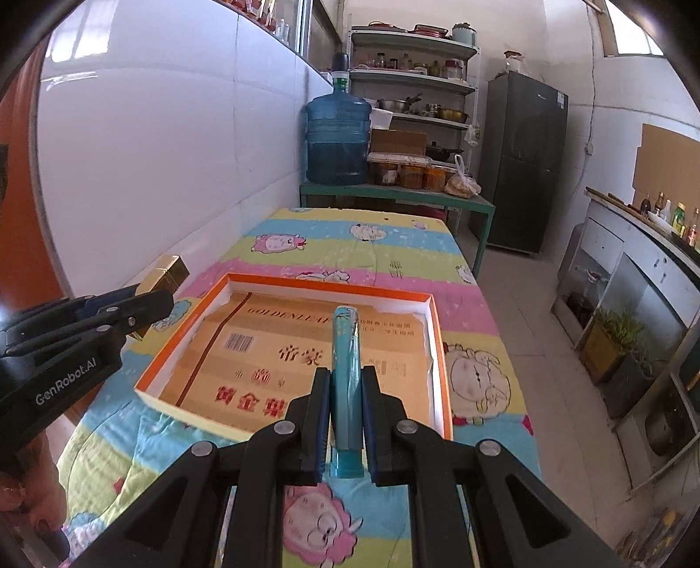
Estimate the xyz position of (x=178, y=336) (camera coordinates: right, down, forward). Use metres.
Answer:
(-0.203, 0.059, 0.268)

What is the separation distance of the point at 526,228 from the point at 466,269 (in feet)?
6.05

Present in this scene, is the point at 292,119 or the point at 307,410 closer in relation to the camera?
the point at 307,410

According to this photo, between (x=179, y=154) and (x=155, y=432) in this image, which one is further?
(x=179, y=154)

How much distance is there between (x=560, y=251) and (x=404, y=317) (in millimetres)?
2158

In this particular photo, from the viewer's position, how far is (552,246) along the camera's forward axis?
5.954 feet

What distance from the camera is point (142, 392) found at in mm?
186

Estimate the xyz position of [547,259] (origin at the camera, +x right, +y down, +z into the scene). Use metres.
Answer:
(1.728, -0.254, 1.894)

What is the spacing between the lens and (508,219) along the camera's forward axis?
181.3cm

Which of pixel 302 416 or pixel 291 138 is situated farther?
pixel 291 138

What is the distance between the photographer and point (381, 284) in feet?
1.42

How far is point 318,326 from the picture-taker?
1.089ft

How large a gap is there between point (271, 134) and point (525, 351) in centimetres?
130.0

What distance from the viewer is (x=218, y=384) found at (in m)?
0.25

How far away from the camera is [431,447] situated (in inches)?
2.34

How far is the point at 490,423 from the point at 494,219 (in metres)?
2.00

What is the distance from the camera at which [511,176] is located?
163.8cm

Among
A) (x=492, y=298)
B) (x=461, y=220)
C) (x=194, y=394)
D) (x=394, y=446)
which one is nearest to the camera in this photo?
(x=394, y=446)

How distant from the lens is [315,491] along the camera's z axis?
0.16 metres

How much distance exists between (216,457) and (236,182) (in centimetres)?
61.3

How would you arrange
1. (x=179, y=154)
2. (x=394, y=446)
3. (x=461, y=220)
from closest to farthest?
(x=394, y=446), (x=179, y=154), (x=461, y=220)

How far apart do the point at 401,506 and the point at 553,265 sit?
2.40 m

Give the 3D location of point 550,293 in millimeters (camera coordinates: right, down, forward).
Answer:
(1360, 32, 1453)
